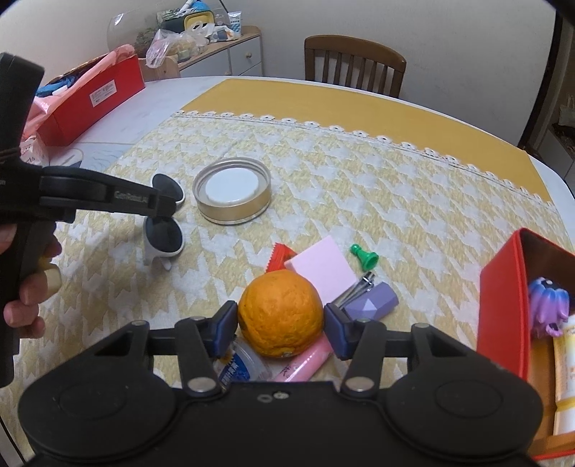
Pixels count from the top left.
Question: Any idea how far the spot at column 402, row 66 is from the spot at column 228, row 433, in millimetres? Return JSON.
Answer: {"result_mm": 1021}

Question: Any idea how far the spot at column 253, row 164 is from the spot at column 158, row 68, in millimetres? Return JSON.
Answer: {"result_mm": 583}

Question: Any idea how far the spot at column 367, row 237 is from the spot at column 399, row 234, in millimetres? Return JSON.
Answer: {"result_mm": 33}

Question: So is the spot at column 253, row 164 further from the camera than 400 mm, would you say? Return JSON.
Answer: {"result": false}

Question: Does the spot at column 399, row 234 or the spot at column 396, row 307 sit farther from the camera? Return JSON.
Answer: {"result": "spot at column 399, row 234"}

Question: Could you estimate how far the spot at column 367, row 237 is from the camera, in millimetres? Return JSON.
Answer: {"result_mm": 233}

